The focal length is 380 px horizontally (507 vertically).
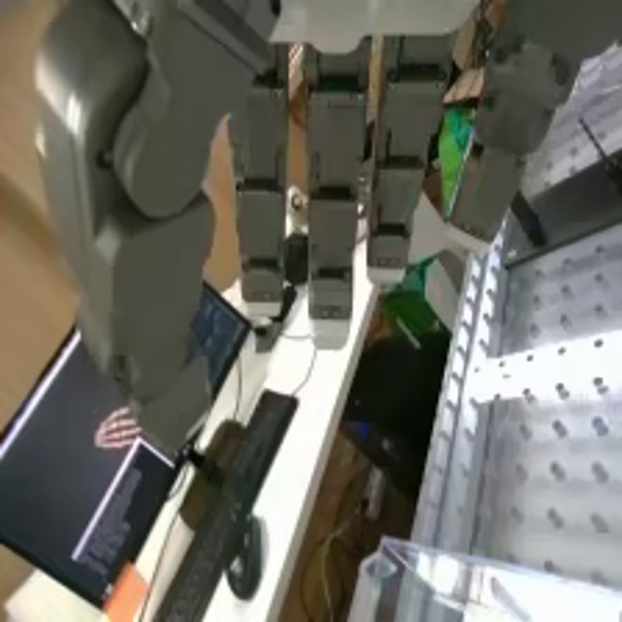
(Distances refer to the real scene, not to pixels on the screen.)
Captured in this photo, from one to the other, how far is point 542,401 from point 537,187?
227 mm

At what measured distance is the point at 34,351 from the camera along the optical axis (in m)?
2.218

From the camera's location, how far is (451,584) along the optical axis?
9.68 inches

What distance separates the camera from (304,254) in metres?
1.077

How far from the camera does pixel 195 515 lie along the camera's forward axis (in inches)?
33.12

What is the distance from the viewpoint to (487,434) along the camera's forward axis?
0.320 m

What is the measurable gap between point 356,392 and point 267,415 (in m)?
0.392

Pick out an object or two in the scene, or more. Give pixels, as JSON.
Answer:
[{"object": "clear container", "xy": [478, 590]}]

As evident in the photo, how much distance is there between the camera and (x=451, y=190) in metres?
2.021

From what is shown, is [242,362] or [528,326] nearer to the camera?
[528,326]

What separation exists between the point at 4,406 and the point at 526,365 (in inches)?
104.25

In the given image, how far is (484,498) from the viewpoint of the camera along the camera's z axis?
0.964 feet

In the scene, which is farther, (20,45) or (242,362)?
(20,45)

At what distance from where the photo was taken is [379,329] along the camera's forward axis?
214.7 centimetres

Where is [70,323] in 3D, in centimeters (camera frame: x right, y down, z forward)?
(-150.1, 6.5, 232.4)

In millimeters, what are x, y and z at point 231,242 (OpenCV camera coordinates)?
(-613, -371, 2817)

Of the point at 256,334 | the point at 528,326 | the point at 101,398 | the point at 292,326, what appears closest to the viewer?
the point at 528,326

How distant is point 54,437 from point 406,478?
3.064 ft
